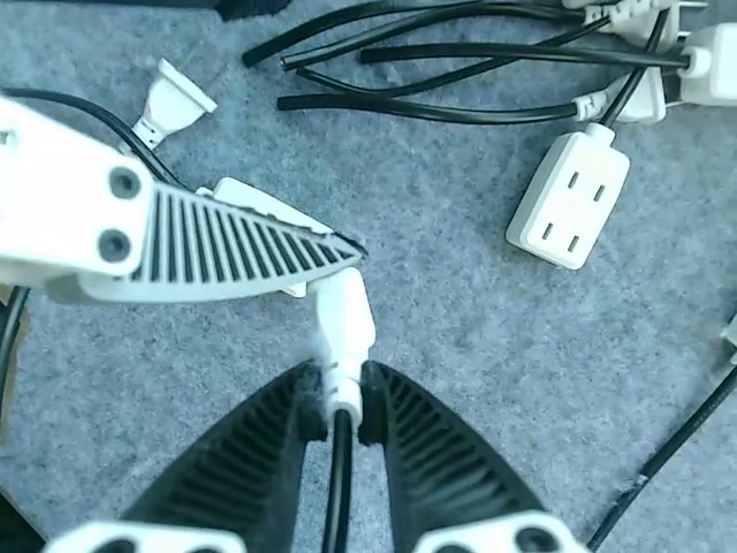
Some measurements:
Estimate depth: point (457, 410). I'd say 22.2 centimetres.
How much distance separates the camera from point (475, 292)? It's roughly 22.3 centimetres from the lens.
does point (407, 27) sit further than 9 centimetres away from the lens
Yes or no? Yes.
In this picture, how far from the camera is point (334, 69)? It's about 21.9 centimetres away.
